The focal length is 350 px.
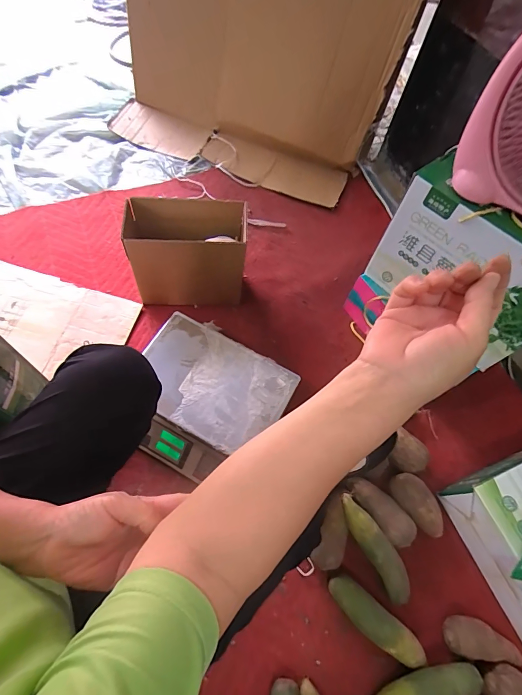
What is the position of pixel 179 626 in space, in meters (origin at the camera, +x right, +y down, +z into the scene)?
(-0.048, 0.163, 0.193)

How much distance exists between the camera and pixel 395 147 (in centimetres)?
120.3

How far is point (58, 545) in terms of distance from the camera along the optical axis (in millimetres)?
265

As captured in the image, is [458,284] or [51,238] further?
[51,238]

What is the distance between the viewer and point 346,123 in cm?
133.3

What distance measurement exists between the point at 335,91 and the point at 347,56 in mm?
146

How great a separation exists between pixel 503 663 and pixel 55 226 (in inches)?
58.45

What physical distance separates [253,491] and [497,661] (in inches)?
29.28

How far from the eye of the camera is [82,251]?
104.1cm

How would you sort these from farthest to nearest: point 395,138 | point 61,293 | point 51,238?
point 395,138, point 51,238, point 61,293

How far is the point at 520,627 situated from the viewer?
661mm

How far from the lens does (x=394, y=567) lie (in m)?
0.67

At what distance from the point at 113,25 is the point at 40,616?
8.219 feet

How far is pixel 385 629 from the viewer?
0.62 metres

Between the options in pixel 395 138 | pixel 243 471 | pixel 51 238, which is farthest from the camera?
pixel 395 138

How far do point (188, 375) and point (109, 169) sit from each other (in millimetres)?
871

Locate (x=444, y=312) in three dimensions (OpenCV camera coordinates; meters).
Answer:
(0.148, -0.027, 0.296)

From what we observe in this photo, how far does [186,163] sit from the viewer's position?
1.27m

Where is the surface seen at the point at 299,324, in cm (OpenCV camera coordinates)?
(10.5, -6.0, 102.1)

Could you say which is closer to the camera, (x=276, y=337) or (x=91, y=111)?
(x=276, y=337)

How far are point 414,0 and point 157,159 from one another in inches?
32.29

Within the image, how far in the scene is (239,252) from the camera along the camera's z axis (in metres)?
0.81

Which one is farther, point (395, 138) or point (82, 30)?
point (82, 30)
